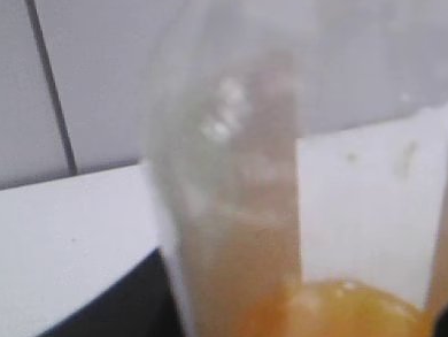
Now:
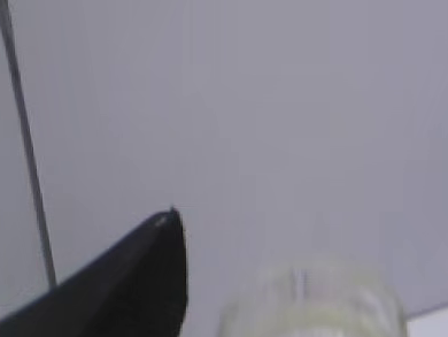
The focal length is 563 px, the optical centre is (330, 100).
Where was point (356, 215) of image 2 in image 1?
out of view
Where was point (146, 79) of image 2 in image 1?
out of view
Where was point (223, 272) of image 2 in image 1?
[233, 25]
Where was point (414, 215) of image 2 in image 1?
out of view
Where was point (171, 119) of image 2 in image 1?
out of view
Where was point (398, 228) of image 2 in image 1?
out of view
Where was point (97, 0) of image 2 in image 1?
out of view
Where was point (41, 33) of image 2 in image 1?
out of view
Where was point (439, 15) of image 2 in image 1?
out of view
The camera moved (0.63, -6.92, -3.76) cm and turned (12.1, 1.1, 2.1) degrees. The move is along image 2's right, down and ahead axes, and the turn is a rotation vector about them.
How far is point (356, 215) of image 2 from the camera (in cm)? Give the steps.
Same point in image 1: out of view, so can't triangulate
Estimated depth ≈ 32.5 cm
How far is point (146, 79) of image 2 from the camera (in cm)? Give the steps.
Same point in image 1: out of view, so can't triangulate
Estimated depth ≈ 25.6 cm
